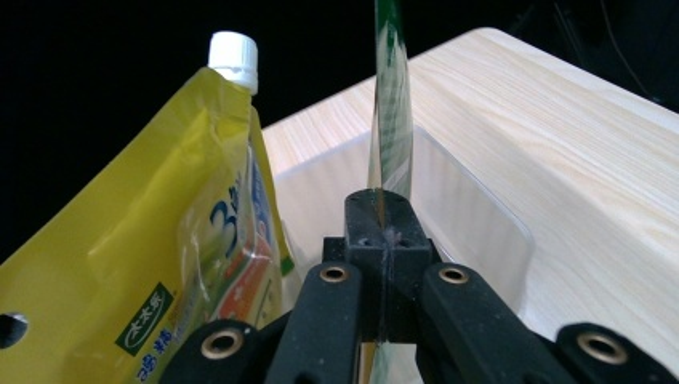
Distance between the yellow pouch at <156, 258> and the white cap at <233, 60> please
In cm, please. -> The distance is about 8.6 cm.
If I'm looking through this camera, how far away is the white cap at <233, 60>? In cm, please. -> Roughly 14.1 cm.
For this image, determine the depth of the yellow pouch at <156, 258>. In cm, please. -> The yellow pouch at <156, 258> sits about 9.6 cm away.
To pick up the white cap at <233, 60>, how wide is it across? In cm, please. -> 1.9 cm or so.
